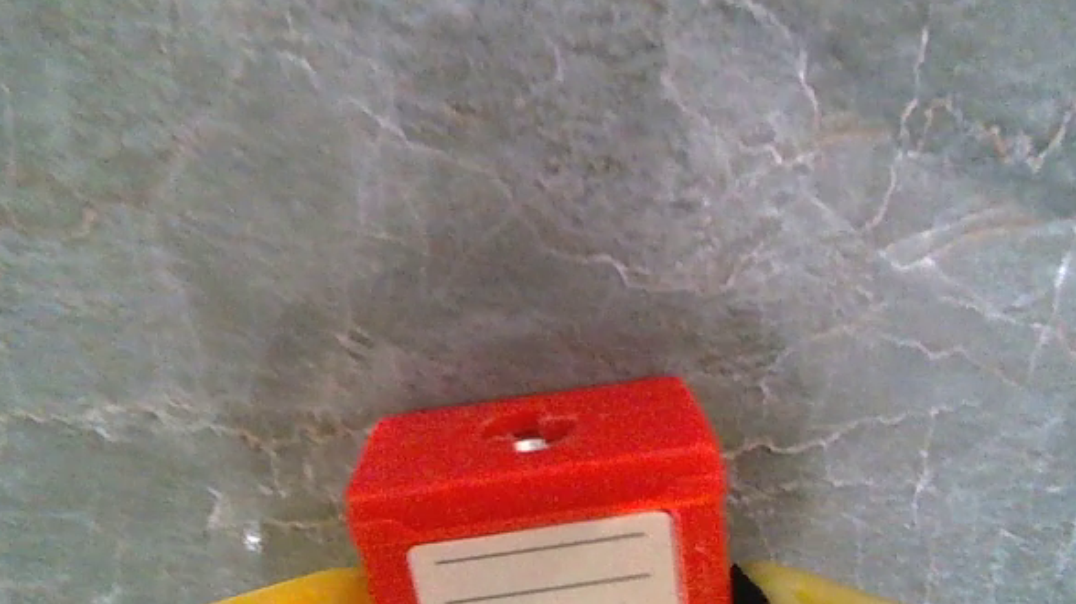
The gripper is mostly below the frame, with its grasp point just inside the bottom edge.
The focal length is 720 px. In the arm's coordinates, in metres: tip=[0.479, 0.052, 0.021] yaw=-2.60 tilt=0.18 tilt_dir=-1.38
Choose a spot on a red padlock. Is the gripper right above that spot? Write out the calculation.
Red padlock: pixel (540, 599)
Going straight down, the gripper lands at: (543, 601)
Error right in the picture ≈ -0.001 m
Error up in the picture ≈ 0.011 m
Picture right, in the arm's axes = (cos(yaw), sin(yaw)) = (cos(-2.60), sin(-2.60)) = (-0.857, -0.516)
Picture up, in the arm's axes = (-sin(yaw), cos(yaw)) = (0.516, -0.857)
Move = error right × picture right + error up × picture up = -0.001 × (-0.857, -0.516) + 0.011 × (0.516, -0.857) = (0.007, -0.009) m
Target = tip + move = (0.479, 0.052) + (0.007, -0.009) = (0.486, 0.043) m
Distance to move = √(0.007² + (-0.009)²) = 0.011 m
Lined up (within 0.02 m)? 0.011 < 0.02, so yes
